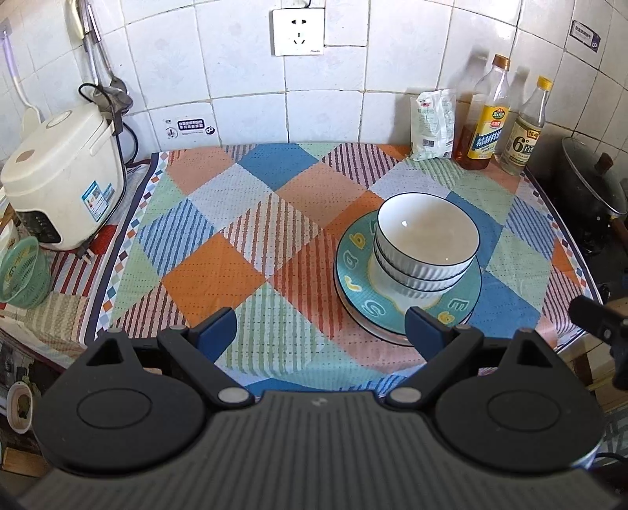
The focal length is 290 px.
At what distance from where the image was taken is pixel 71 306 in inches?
14.49

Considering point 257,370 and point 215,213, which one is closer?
point 257,370

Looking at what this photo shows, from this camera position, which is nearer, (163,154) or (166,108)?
(166,108)

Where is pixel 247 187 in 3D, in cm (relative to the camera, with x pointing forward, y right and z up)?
(52.8, -12.8, 10.2)

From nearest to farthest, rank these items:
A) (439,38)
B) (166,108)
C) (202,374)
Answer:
(202,374) → (439,38) → (166,108)

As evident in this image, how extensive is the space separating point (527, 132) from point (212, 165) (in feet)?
2.243

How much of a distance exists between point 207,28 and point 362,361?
0.590 metres

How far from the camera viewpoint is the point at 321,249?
44.1cm

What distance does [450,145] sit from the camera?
554mm

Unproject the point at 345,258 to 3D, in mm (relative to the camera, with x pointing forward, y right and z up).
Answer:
(384, 37, -21)

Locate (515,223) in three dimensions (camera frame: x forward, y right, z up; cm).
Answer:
(47.7, 39.0, 3.7)

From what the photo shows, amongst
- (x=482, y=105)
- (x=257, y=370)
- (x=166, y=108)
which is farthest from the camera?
(x=166, y=108)

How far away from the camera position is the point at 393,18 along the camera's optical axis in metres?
0.390

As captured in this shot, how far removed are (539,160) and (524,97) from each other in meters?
0.217

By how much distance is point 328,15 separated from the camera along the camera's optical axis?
0.391m

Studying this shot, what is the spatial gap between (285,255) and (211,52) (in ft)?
1.310

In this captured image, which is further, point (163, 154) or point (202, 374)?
point (163, 154)

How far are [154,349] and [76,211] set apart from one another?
1.577 feet

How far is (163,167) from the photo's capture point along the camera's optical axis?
0.571 metres

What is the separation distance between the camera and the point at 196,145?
23.57 inches

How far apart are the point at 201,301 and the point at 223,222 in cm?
14.7

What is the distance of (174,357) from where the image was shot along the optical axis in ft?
0.244

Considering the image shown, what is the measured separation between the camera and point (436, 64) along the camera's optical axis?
17.98 inches
